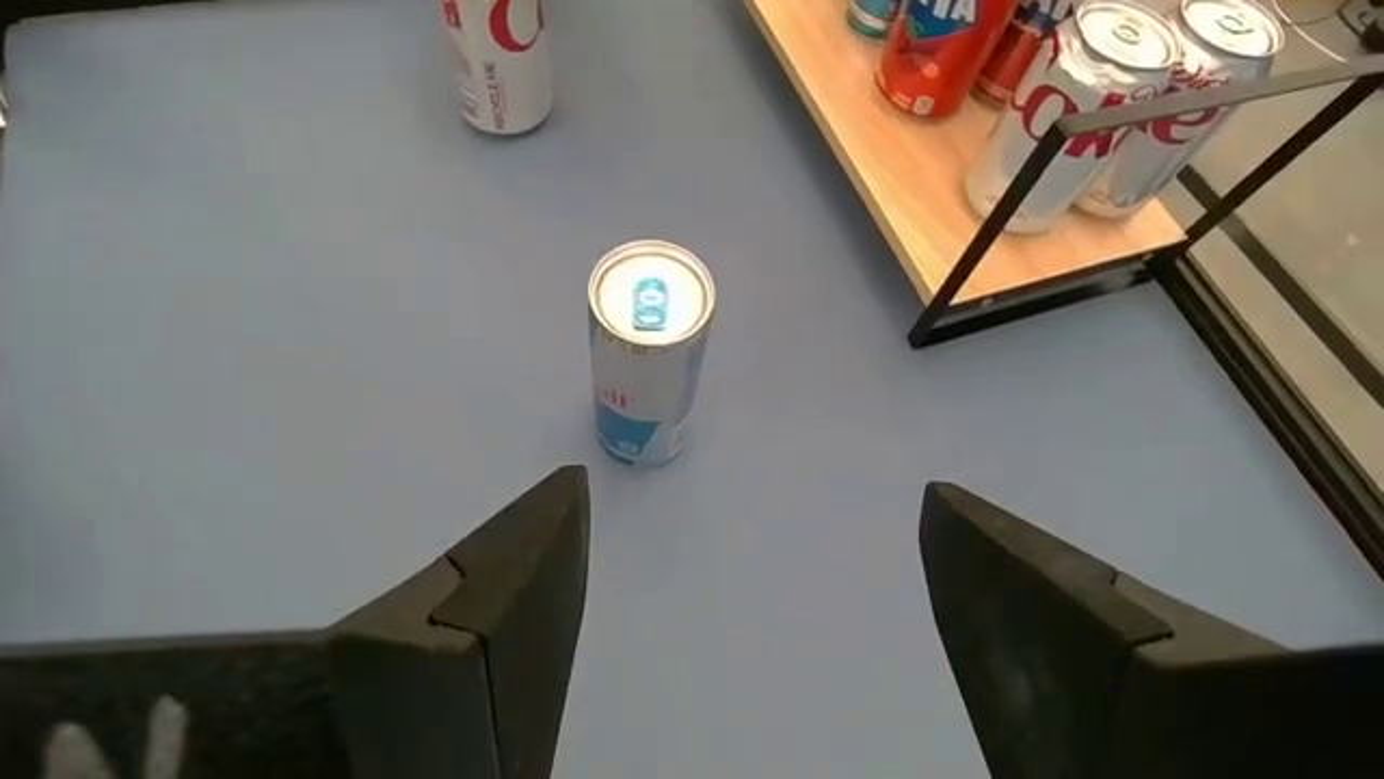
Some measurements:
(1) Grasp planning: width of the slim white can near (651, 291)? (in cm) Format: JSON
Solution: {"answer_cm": 4.8}
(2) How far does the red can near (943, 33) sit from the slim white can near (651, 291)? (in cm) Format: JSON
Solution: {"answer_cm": 28.0}
